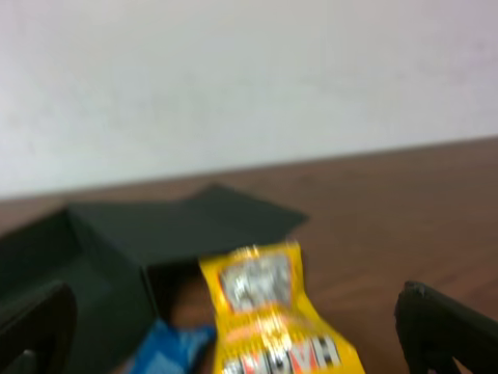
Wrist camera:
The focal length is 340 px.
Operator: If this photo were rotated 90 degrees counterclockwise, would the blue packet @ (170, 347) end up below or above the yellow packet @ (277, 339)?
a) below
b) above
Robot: a)
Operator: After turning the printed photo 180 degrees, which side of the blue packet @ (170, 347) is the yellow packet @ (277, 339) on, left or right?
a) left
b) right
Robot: a)
